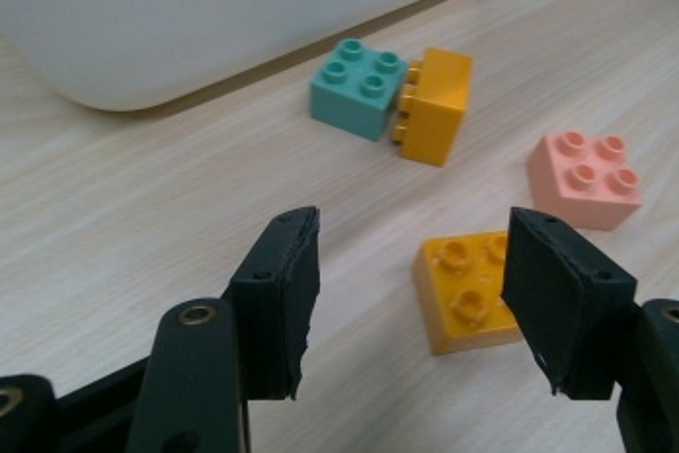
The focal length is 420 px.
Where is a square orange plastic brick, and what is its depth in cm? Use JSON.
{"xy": [584, 178], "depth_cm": 15.4}
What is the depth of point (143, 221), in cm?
14.3
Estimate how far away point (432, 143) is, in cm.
16.2
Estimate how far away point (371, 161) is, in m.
0.17
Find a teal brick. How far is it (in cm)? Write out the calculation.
Position in the image: (359, 79)
Opposite edges: (339, 128), (369, 49)
Apparent size = √((369 - 339)² + (128 - 49)²) = 85 px
Real size ≈ 3.5 cm
Distance = focal length × real size / apparent size = 420 × 3.5 / 85 = 17.3 cm
